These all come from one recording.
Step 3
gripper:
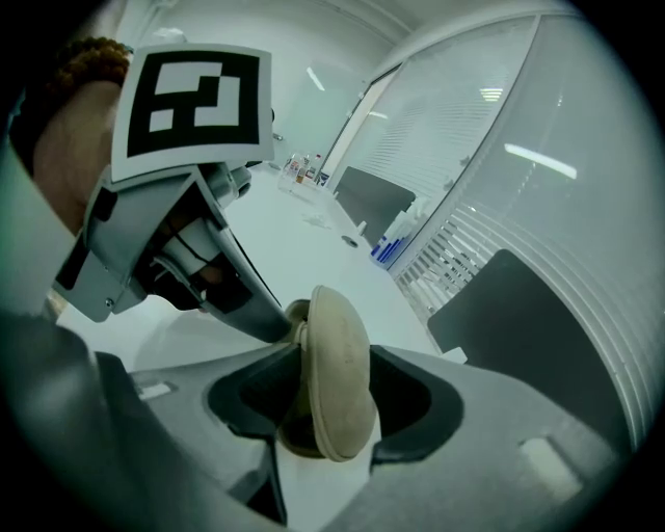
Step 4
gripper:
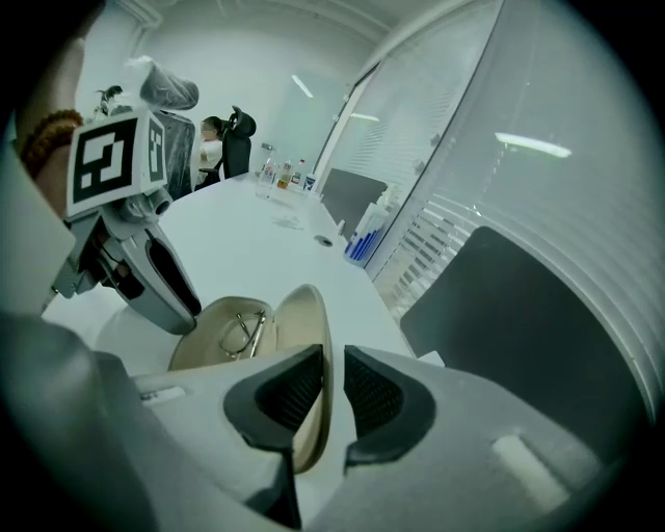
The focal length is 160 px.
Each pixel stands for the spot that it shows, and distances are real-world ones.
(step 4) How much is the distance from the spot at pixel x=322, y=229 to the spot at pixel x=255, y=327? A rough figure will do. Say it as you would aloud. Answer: Fifty-two centimetres.
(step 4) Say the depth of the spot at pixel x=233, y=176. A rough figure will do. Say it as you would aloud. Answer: Seventy-nine centimetres.
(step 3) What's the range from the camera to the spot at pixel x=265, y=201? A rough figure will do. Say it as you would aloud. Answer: Forty-eight centimetres.
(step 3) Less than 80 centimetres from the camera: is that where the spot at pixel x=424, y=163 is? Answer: Yep.
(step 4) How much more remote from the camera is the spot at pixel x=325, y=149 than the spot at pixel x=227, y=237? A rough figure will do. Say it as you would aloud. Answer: One hundred fifty-nine centimetres.
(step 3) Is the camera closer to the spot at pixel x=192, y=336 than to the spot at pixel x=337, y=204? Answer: Yep.
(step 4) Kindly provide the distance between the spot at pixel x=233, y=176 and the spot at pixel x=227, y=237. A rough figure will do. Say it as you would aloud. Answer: Seventy-seven centimetres.
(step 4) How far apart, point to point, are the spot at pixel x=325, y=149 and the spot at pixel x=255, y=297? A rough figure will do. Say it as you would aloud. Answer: Two hundred thirty-nine centimetres.
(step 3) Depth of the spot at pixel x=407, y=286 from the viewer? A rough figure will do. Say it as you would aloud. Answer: Forty-five centimetres.
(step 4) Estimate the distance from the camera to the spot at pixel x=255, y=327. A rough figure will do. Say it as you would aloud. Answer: Eighteen centimetres.
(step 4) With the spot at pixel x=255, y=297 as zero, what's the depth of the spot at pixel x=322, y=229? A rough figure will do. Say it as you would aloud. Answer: Forty-one centimetres.
